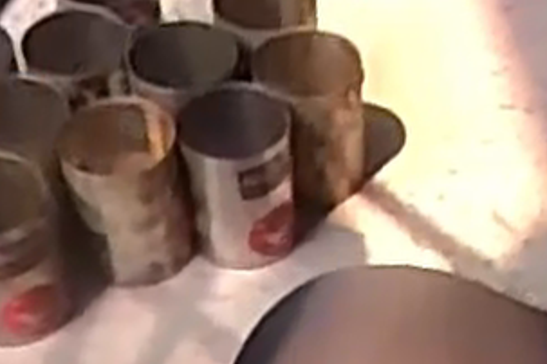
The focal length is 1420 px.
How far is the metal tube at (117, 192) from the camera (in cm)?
117.7
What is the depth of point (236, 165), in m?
1.139
